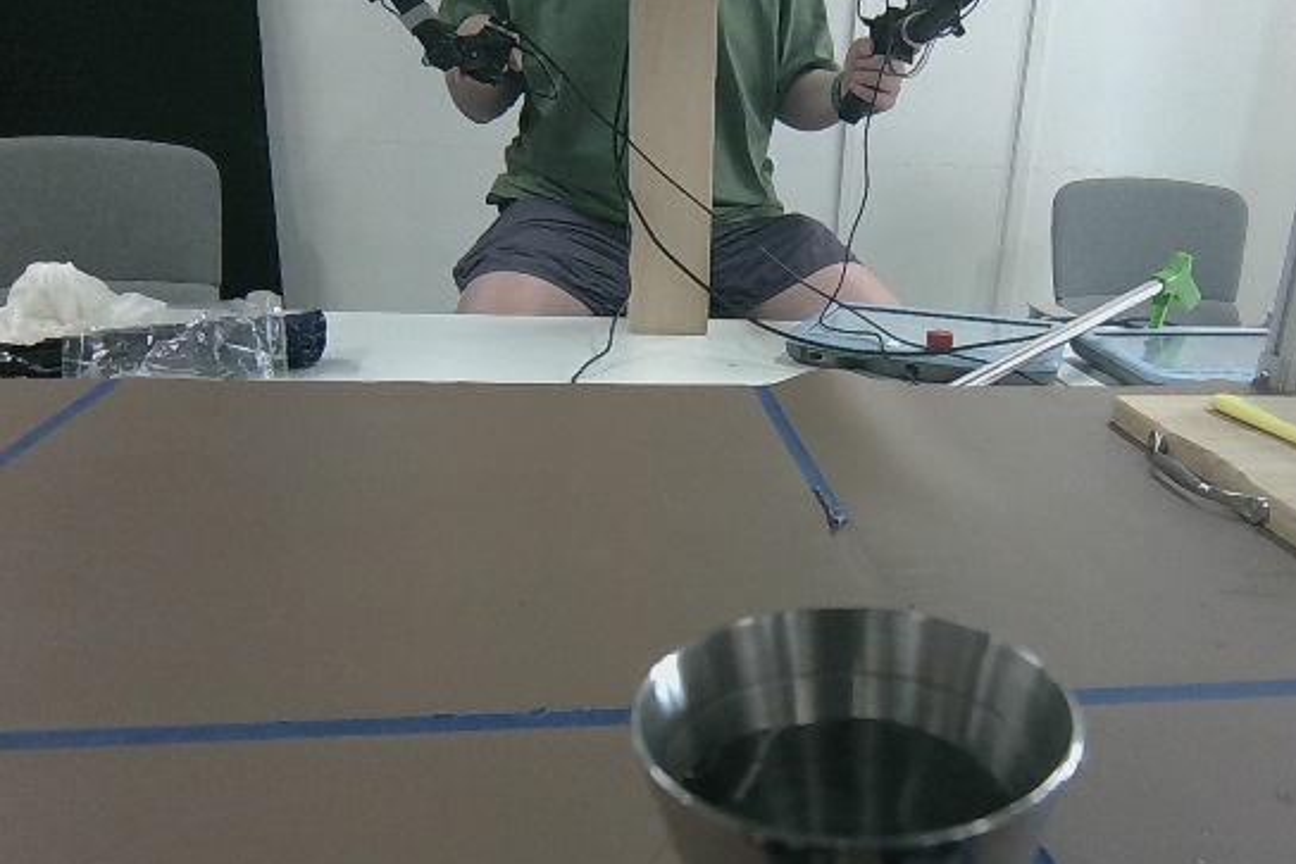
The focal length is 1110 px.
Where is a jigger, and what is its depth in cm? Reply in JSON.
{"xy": [861, 767], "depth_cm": 17.7}
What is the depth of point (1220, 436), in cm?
62.6
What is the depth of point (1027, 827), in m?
0.14
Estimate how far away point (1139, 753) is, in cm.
35.5
